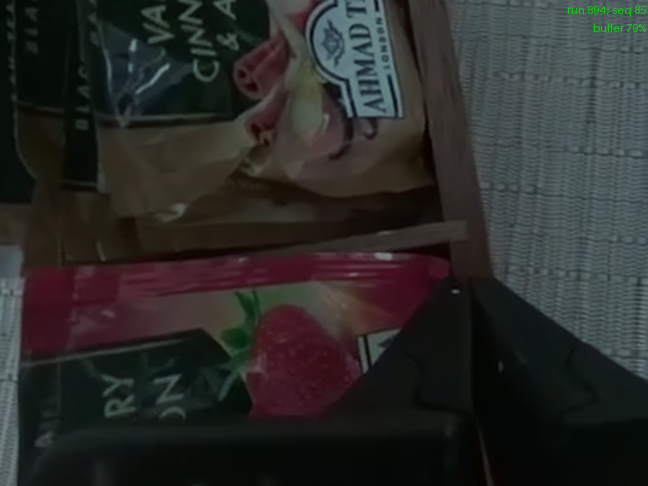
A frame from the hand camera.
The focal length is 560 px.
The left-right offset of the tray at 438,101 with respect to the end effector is 0.5 cm to the left.
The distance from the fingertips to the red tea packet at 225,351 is 4.5 cm.
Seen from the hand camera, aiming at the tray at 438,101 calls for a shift up.
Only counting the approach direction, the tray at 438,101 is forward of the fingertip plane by 1.2 cm.
